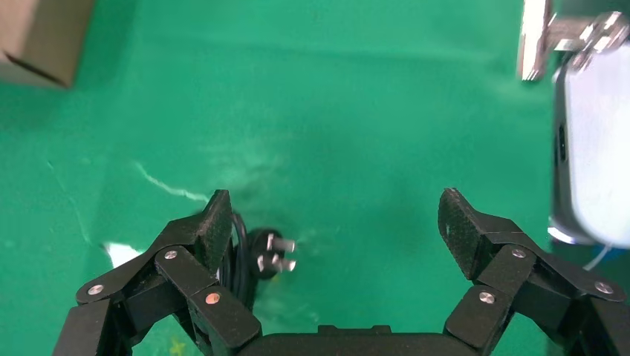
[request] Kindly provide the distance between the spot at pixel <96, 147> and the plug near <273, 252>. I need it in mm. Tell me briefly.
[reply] Around 180 mm.
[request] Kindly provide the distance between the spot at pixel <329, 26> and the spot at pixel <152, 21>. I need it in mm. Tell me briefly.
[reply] Around 156 mm.
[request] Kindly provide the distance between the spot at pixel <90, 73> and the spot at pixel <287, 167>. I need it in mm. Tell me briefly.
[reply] Around 194 mm.
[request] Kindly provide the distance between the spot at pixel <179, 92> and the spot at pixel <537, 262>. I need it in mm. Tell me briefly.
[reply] Around 272 mm.
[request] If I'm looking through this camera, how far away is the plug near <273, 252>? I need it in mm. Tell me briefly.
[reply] It's 227 mm away.
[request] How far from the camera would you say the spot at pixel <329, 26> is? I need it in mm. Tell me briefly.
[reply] Estimated at 272 mm.
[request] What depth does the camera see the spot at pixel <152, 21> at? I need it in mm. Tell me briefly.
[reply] It's about 282 mm away.
